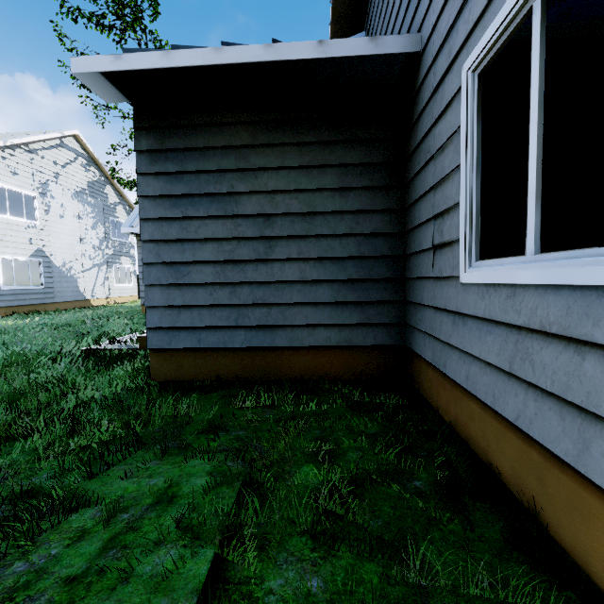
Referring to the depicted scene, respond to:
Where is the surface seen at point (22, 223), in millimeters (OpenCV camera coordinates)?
(-12465, -3510, 13453)

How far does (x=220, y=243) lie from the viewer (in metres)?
3.42

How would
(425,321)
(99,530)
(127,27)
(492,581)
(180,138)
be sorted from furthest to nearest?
(127,27) → (180,138) → (425,321) → (99,530) → (492,581)

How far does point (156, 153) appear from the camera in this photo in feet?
11.1

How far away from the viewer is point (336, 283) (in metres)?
3.39

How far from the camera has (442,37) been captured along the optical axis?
2260 mm

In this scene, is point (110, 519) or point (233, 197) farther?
point (233, 197)

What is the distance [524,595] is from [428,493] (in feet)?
1.93

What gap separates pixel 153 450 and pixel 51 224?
58.4ft

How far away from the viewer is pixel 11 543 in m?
1.44

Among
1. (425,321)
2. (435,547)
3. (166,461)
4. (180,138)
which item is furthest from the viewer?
(180,138)

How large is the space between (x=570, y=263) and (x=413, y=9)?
3.12 m

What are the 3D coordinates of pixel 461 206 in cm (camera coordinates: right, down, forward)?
(106, -64, 201)

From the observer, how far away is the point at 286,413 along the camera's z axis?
2.75 meters

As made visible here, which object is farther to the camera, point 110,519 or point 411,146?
point 411,146

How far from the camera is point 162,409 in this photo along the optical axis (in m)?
2.83

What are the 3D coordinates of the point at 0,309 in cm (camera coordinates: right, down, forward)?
(-1245, 29, 1247)

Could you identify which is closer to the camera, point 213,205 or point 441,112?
point 441,112

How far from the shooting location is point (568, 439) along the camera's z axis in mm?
1194

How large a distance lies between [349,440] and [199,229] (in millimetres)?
2657

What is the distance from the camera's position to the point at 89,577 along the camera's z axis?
4.12 feet

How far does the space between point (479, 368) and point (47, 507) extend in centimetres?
261

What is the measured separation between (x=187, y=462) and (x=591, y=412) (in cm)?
216
